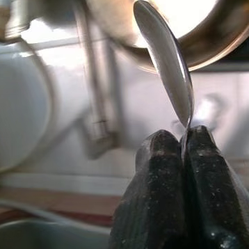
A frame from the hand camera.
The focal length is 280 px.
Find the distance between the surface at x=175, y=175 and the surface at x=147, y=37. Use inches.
2.5 in

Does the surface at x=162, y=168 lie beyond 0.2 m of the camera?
Nope

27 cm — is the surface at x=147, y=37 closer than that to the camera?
Yep

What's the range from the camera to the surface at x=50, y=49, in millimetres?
493 mm

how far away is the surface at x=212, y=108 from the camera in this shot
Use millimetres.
324 mm

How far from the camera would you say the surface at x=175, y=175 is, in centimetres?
6.8 cm

